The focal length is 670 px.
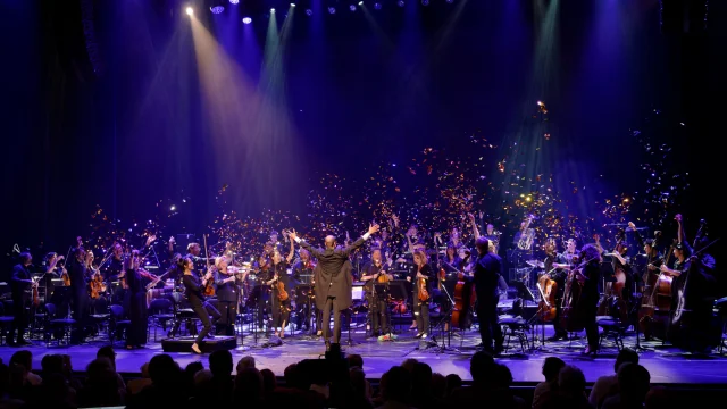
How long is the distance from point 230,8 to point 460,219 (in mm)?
9402

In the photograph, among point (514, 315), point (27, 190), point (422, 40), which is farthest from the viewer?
point (422, 40)

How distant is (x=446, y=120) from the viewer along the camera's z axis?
776 inches

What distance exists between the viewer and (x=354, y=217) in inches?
740

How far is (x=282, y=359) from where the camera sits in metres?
11.0

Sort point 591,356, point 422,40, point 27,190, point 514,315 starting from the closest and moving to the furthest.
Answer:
point 591,356 → point 514,315 → point 27,190 → point 422,40

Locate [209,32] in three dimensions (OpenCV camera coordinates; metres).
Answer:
(-4.68, -5.24, 20.38)

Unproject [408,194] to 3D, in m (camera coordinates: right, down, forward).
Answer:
(1.31, -0.28, 19.56)

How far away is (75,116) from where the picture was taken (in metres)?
17.9

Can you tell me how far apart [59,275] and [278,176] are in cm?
777

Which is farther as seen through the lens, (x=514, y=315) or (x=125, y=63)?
(x=125, y=63)

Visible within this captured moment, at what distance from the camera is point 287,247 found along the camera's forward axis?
17500 millimetres

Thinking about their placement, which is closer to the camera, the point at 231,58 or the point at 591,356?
the point at 591,356

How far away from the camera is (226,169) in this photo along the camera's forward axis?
21.3 metres

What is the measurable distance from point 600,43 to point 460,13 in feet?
13.0

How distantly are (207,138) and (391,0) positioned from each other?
7.09m

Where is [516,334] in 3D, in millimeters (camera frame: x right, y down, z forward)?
(2631, 2240, 11531)

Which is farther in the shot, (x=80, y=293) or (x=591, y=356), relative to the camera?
(x=80, y=293)

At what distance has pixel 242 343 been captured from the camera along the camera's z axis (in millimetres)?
12766

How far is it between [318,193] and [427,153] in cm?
356

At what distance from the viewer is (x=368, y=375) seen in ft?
28.6

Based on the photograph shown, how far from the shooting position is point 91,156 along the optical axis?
60.6ft

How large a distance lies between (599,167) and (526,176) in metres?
2.03
